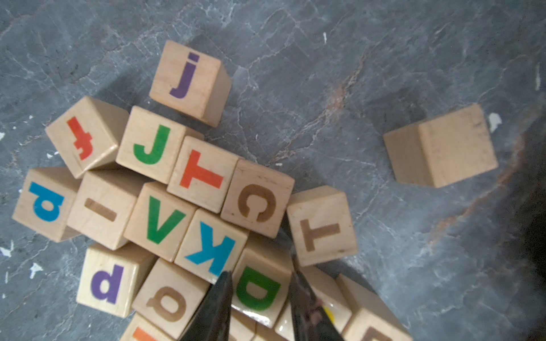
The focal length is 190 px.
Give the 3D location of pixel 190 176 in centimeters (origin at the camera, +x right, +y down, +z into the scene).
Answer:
(-3.7, 0.3, 9.8)

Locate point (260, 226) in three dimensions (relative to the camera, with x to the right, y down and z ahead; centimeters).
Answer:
(-0.1, 2.6, 9.7)

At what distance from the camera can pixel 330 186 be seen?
0.403 ft

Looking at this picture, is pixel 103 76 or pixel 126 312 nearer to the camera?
pixel 126 312

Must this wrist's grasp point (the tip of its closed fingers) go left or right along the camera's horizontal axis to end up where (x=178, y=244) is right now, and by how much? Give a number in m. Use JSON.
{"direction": "left", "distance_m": 0.044}

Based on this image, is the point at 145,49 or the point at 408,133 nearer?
the point at 408,133

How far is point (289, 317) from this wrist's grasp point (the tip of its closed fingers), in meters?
0.023

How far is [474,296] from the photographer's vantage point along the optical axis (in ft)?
0.398

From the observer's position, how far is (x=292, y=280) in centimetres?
9.0

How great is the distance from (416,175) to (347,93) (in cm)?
5.9

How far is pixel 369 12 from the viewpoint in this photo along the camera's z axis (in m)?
0.118

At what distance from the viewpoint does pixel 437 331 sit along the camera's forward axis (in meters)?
0.123

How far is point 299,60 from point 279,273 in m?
0.117

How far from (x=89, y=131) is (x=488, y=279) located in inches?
9.74

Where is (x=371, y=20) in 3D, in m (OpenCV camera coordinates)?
(0.068, -0.087, 0.118)

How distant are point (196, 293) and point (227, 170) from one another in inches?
2.42

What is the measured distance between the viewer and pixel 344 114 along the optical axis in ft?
0.397

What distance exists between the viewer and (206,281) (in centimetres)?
10.1

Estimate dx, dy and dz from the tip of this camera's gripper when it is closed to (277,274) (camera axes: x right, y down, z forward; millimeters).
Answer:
(7, -2, 2)

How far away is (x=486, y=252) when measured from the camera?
0.120 m

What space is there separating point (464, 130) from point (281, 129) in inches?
3.54

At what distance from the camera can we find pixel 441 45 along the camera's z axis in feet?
0.384

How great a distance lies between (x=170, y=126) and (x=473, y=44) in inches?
7.21

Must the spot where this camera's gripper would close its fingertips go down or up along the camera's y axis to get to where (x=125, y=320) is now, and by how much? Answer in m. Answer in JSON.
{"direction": "down", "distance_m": 0.048}

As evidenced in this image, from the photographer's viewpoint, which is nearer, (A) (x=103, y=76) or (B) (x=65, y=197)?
(B) (x=65, y=197)
